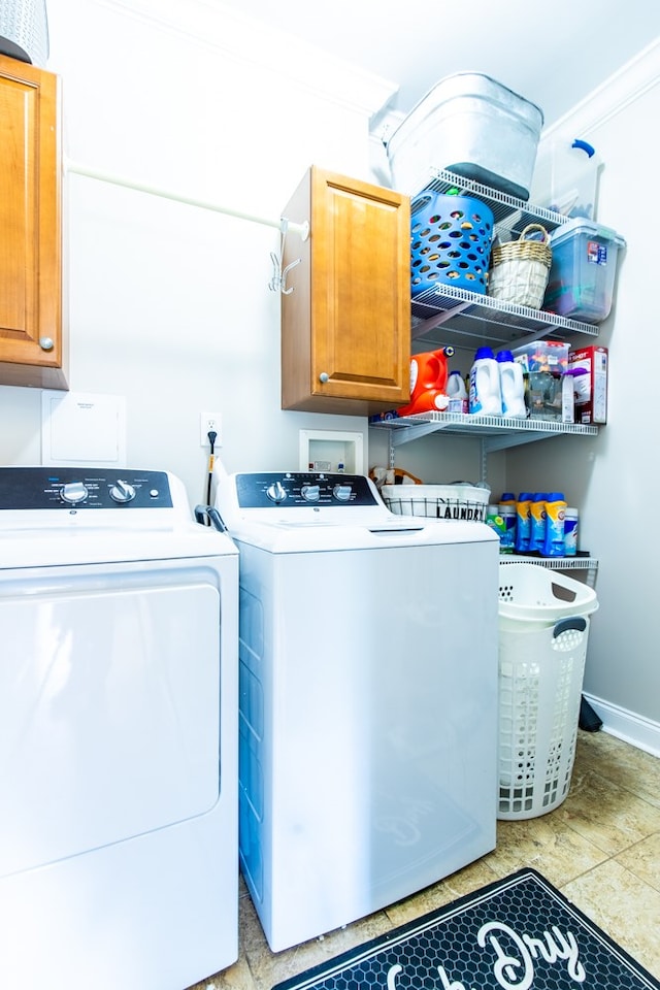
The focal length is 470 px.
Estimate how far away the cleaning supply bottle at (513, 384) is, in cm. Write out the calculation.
Edges: (508, 350), (515, 418)
Actual size ≈ 28.7 cm
Size in the image = √((515 − 508)² + (418 − 350)²) = 68 px
Distance = focal length × actual size ÷ size in the image = 470 × 28.7 ÷ 68 = 198.4 cm
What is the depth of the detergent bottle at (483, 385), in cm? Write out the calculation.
Edges: (485, 346), (485, 415)
Actual size ≈ 28.4 cm
Size in the image = 415 − 346 = 69 px
Distance = focal length × actual size ÷ size in the image = 470 × 28.4 ÷ 69 = 193.4 cm
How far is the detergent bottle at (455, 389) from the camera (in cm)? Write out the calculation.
Edges: (456, 370), (458, 413)
Actual size ≈ 18.2 cm
Size in the image = √((458 − 456)² + (413 − 370)²) = 43 px
Distance = focal length × actual size ÷ size in the image = 470 × 18.2 ÷ 43 = 198.9 cm
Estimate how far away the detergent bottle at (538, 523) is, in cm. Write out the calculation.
Edges: (538, 492), (536, 553)
Actual size ≈ 27.7 cm
Size in the image = √((538 − 536)² + (553 − 492)²) = 61 px
Distance = focal length × actual size ÷ size in the image = 470 × 27.7 ÷ 61 = 213.4 cm
